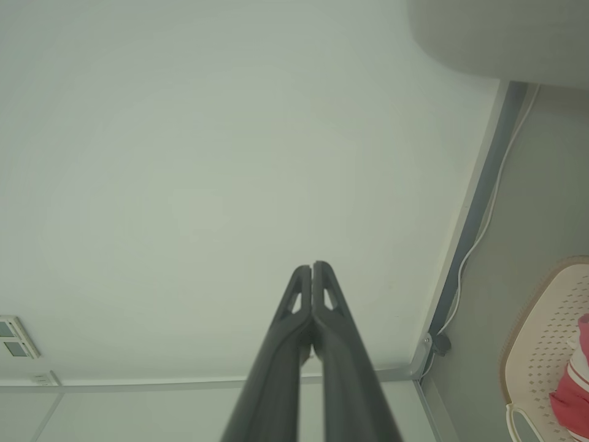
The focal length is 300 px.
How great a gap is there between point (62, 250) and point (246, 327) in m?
0.522

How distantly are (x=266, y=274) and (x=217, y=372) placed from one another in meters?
0.449

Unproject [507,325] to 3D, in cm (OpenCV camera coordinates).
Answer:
(49.9, 24.4, 66.3)

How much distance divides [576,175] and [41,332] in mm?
1374

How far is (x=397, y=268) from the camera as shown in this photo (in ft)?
2.790

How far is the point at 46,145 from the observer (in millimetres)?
652

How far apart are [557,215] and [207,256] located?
78.0 cm

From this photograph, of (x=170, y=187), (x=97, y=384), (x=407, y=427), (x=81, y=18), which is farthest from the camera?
(x=97, y=384)

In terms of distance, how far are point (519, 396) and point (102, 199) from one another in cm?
91.6

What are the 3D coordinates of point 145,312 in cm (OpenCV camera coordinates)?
(-43.2, 26.5, 87.0)

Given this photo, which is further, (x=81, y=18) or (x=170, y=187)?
(x=170, y=187)

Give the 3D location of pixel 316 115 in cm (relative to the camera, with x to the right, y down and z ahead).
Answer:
(4.4, -22.0, 65.3)

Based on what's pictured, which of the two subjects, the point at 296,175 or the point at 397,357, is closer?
the point at 296,175

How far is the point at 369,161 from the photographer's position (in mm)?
705

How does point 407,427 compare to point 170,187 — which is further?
point 407,427

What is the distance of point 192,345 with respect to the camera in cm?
93.7

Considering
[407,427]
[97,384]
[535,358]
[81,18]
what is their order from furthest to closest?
[97,384] > [407,427] > [81,18] > [535,358]

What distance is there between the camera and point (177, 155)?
0.676 meters

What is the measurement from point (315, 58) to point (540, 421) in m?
0.736

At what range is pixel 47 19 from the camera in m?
0.550

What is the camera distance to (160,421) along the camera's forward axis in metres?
0.898

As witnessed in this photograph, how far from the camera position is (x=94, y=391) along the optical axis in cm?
98.4

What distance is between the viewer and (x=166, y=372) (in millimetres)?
988
